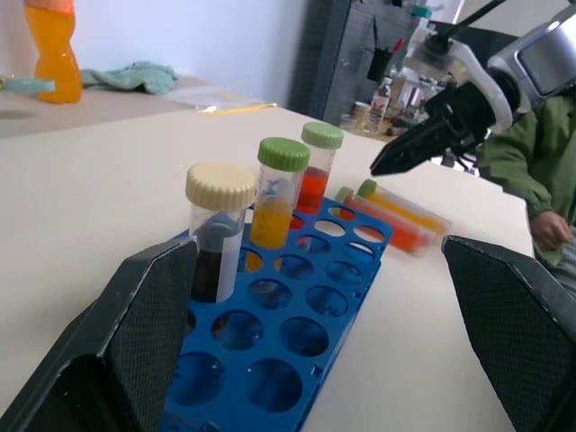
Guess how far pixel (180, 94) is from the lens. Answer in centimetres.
Roughly 73.6 cm.
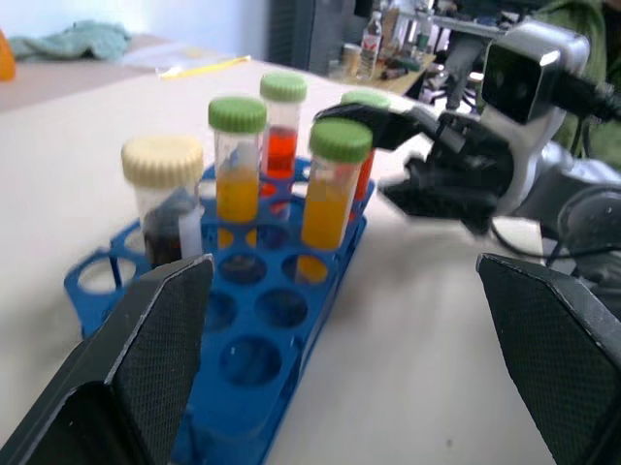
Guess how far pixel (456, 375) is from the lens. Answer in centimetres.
Roughly 23.3 cm.
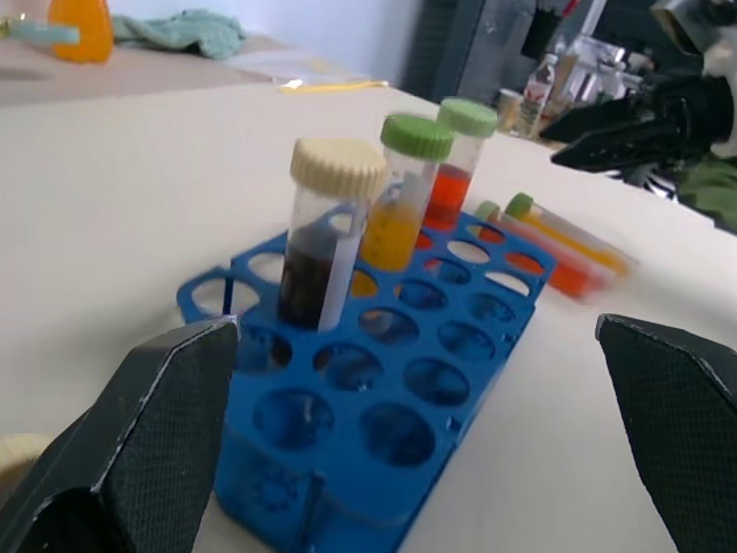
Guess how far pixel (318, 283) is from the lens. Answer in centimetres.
Roughly 20.5 cm.
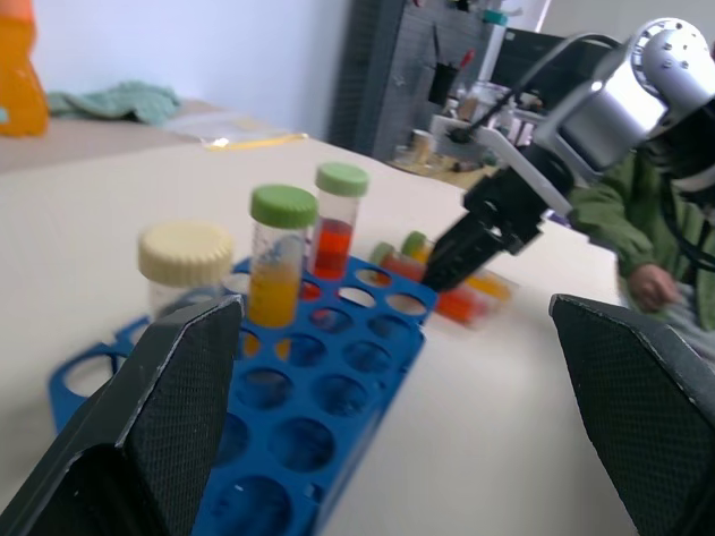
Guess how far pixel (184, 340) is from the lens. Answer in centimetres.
Roughly 7.1 cm.
